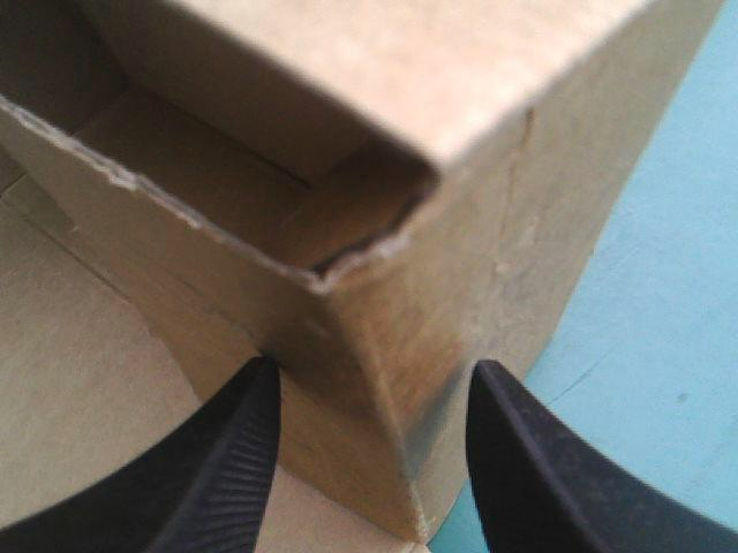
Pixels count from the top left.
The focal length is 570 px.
What distance is the point at 592,471 from the camera at, in cm? Tell me briefly.
Close to 7.9 cm.
How far does the camera sit from the point at 248,483, in cm? Tell me briefly.
Depth: 9.6 cm.
What's the z-distance of the point at 283,504 from the camera, in cm? Tell me briefly.
Estimated at 21.7 cm.
Under 26 cm from the camera, the point at 422,462?
Yes
I want to know how far the point at 93,444 is from the camera. (in cm) Tell me briefly.
Around 24.0 cm.
So how far away from us is the point at 119,413 in this picture, in cm? Tell me briefly.
24.5 cm from the camera.
